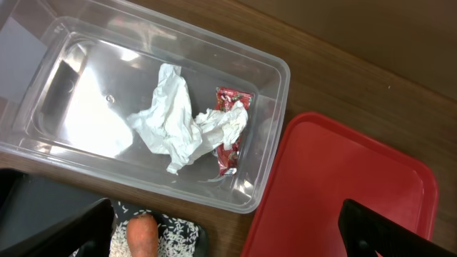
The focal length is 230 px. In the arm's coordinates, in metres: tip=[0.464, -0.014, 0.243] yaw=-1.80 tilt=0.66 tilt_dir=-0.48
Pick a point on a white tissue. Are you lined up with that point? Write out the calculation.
White tissue: at (180, 136)
Spot straight below the gripper: (195, 182)
Offset right in the picture ≈ -0.024 m
Offset up in the picture ≈ 0.061 m
Picture right, in the arm's axes = (cos(yaw), sin(yaw)) = (cos(-1.80), sin(-1.80)) = (-0.227, -0.974)
Picture up, in the arm's axes = (-sin(yaw), cos(yaw)) = (0.974, -0.227)
Move = offset right × picture right + offset up × picture up = -0.024 × (-0.227, -0.974) + 0.061 × (0.974, -0.227) = (0.065, 0.010) m
Goal = tip + move = (0.464, -0.014) + (0.065, 0.010) = (0.529, -0.004) m
Length of the move = √(0.065² + 0.010²) = 0.066 m
Lined up (within 0.02 m)? 0.066 ≥ 0.02, so no
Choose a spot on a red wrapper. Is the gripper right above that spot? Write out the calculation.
Red wrapper: at (229, 96)
Spot straight below the gripper: (195, 182)
Offset right in the picture ≈ 0.045 m
Offset up in the picture ≈ 0.127 m
Picture right, in the arm's axes = (cos(yaw), sin(yaw)) = (cos(-1.80), sin(-1.80)) = (-0.227, -0.974)
Picture up, in the arm's axes = (-sin(yaw), cos(yaw)) = (0.974, -0.227)
Move = offset right × picture right + offset up × picture up = 0.045 × (-0.227, -0.974) + 0.127 × (0.974, -0.227) = (0.113, -0.073) m
Goal = tip + move = (0.464, -0.014) + (0.113, -0.073) = (0.577, -0.087) m
Length of the move = √(0.113² + (-0.073)²) = 0.135 m
Lined up (within 0.02 m)? 0.135 ≥ 0.02, so no
